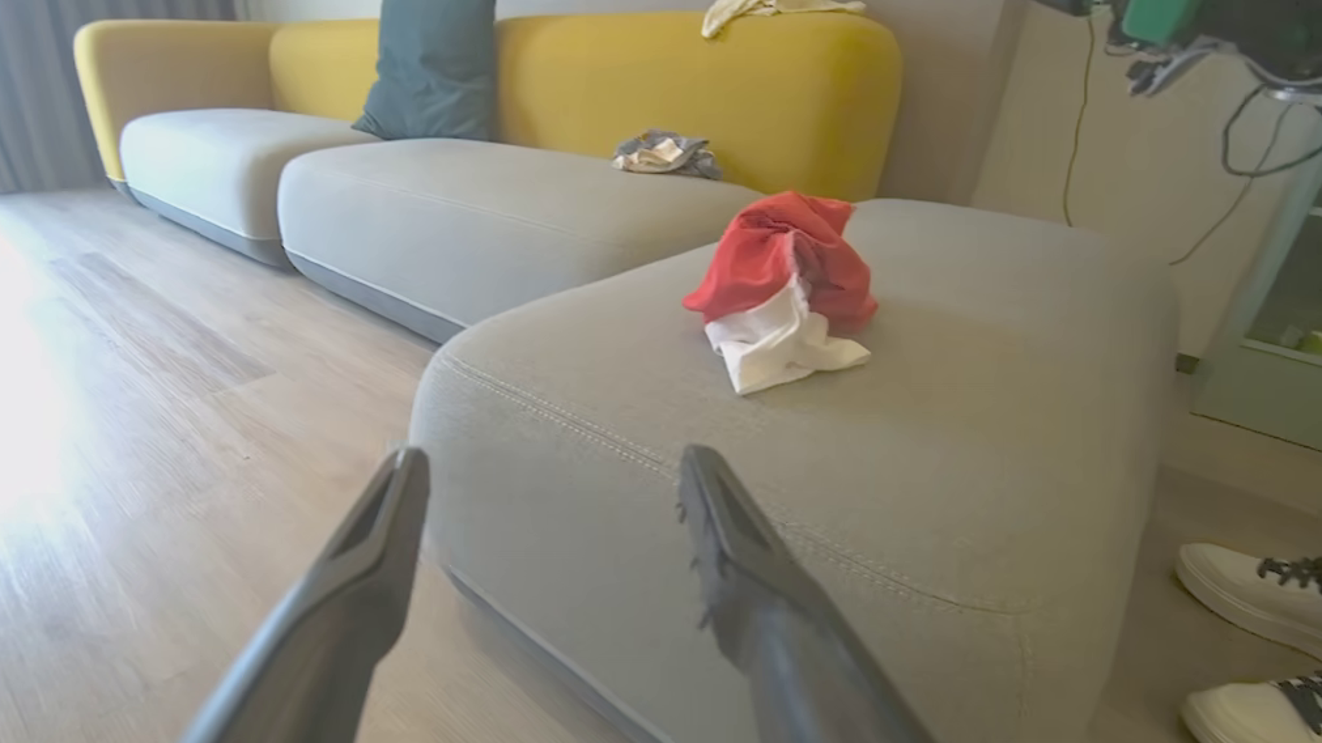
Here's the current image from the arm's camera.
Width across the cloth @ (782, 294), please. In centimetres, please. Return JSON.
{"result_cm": 14.0}
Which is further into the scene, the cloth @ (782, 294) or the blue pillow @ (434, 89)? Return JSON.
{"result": "blue pillow"}
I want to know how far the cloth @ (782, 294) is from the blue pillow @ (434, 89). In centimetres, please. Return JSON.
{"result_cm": 142.8}
